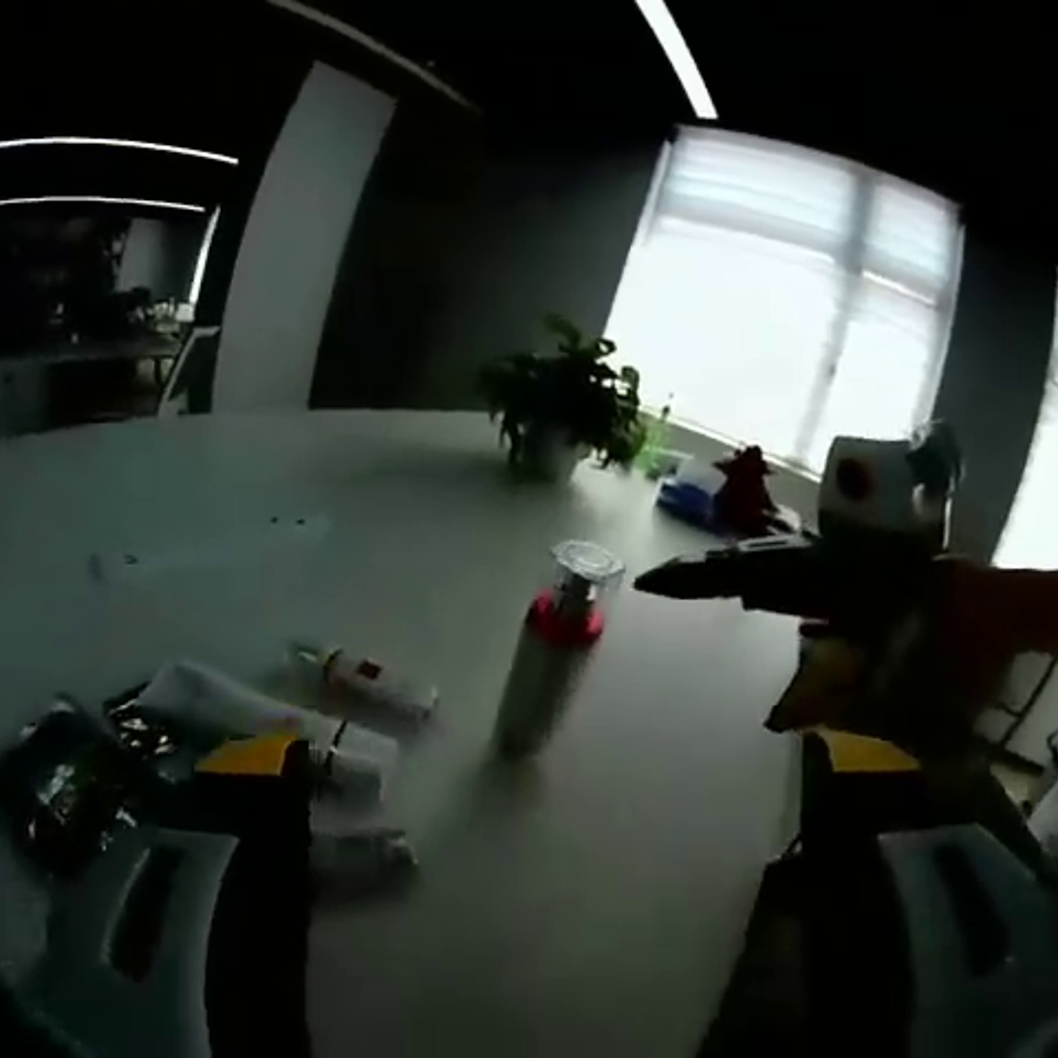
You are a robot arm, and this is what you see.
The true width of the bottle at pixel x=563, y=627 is 0.038 m.
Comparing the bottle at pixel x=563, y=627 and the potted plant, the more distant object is the potted plant.
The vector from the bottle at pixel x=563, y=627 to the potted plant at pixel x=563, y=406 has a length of 0.755 m.
